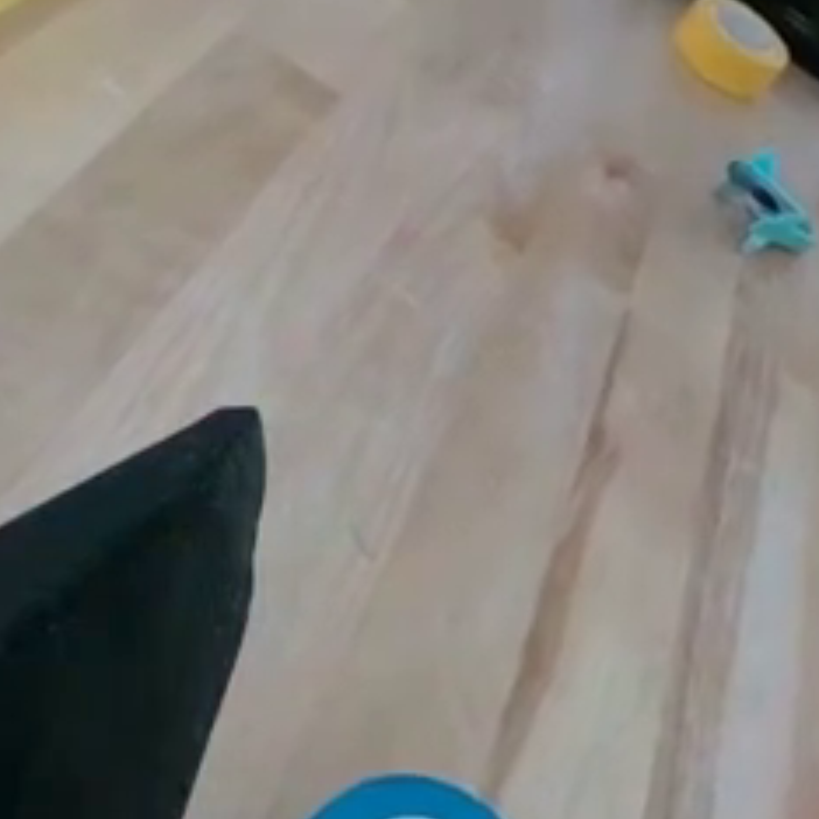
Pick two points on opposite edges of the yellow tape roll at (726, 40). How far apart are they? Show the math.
Physical size ≈ 6.1 cm
Edge pixels: (685, 10), (772, 80)
Size in pixels = √((772 − 685)² + (80 − 10)²) = 112 px
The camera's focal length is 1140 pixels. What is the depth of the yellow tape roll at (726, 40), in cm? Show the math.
Depth = focal length × physical size ÷ size in pixels = 1140 × 6.1 ÷ 112 = 62.1 cm
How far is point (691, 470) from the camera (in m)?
0.405
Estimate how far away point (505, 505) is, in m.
0.352
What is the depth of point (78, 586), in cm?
7.3
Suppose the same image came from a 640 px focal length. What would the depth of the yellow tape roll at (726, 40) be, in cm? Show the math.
Depth = focal length × physical size ÷ size in pixels = 640 × 6.1 ÷ 112 = 34.9 cm
